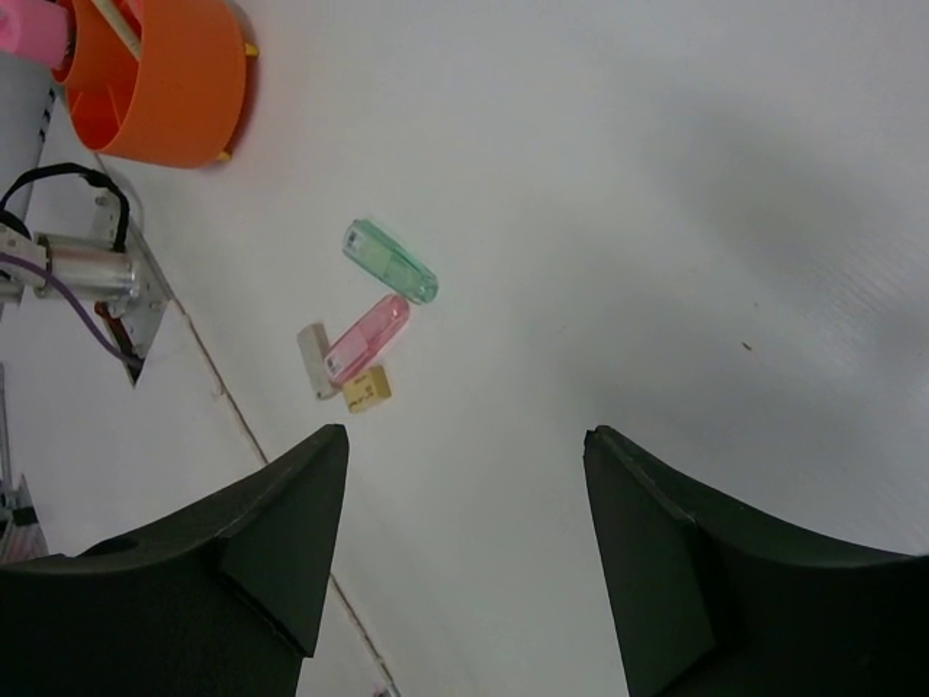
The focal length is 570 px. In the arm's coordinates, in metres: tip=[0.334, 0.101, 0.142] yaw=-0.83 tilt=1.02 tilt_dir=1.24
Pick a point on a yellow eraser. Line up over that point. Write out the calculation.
Yellow eraser: pixel (366, 391)
Going straight down, the gripper lands at: (667, 396)
Error right in the picture ≈ -0.198 m
Error up in the picture ≈ -0.005 m
Picture right, in the arm's axes = (cos(yaw), sin(yaw)) = (cos(-0.83), sin(-0.83)) = (0.675, -0.738)
Picture up, in the arm's axes = (-sin(yaw), cos(yaw)) = (0.738, 0.675)
Move = error right × picture right + error up × picture up = -0.198 × (0.675, -0.738) + (-0.005) × (0.738, 0.675) = (-0.137, 0.143) m
Target = tip + move = (0.334, 0.101) + (-0.137, 0.143) = (0.197, 0.244) m
Distance to move = √((-0.137)² + 0.143²) = 0.198 m
Lined up before the move (within 0.02 m)? 0.198 ≥ 0.02, so no
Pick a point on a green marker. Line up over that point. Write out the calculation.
Green marker: pixel (369, 246)
Going straight down, the gripper lands at: (667, 396)
Error right in the picture ≈ -0.191 m
Error up in the picture ≈ 0.092 m
Picture right, in the arm's axes = (cos(yaw), sin(yaw)) = (cos(-0.83), sin(-0.83)) = (0.675, -0.738)
Picture up, in the arm's axes = (-sin(yaw), cos(yaw)) = (0.738, 0.675)
Move = error right × picture right + error up × picture up = -0.191 × (0.675, -0.738) + 0.092 × (0.738, 0.675) = (-0.061, 0.203) m
Target = tip + move = (0.334, 0.101) + (-0.061, 0.203) = (0.273, 0.304) m
Distance to move = √((-0.061)² + 0.203²) = 0.212 m
Lined up before the move (within 0.02 m)? 0.212 ≥ 0.02, so no
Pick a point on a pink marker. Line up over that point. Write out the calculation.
Pink marker: pixel (363, 341)
Going straight down, the gripper lands at: (667, 396)
Error right in the picture ≈ -0.200 m
Error up in the picture ≈ 0.029 m
Picture right, in the arm's axes = (cos(yaw), sin(yaw)) = (cos(-0.83), sin(-0.83)) = (0.675, -0.738)
Picture up, in the arm's axes = (-sin(yaw), cos(yaw)) = (0.738, 0.675)
Move = error right × picture right + error up × picture up = -0.200 × (0.675, -0.738) + 0.029 × (0.738, 0.675) = (-0.114, 0.167) m
Target = tip + move = (0.334, 0.101) + (-0.114, 0.167) = (0.220, 0.268) m
Distance to move = √((-0.114)² + 0.167²) = 0.202 m
Lined up before the move (within 0.02 m)? 0.202 ≥ 0.02, so no
